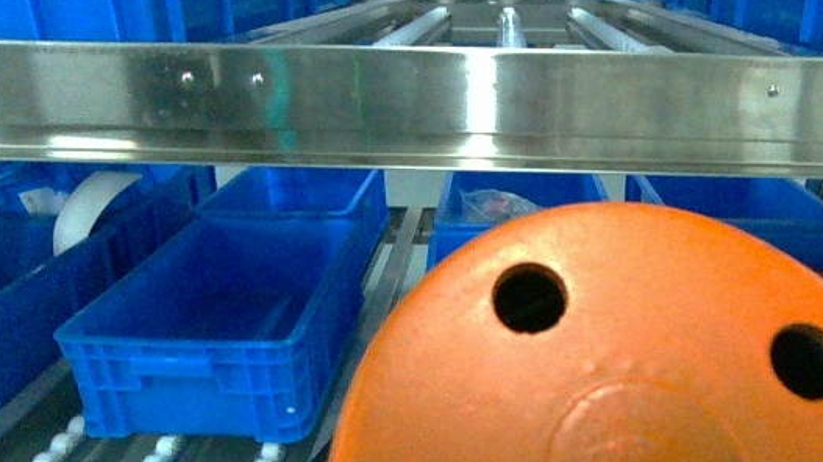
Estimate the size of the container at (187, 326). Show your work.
Actual size ≈ 41.3 cm
Edge pixels: (66, 323), (352, 332)
Size in the image = √((352 - 66)² + (332 - 323)²) = 286 px
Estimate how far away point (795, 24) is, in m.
0.64
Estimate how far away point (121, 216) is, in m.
1.19
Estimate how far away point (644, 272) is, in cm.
8.1
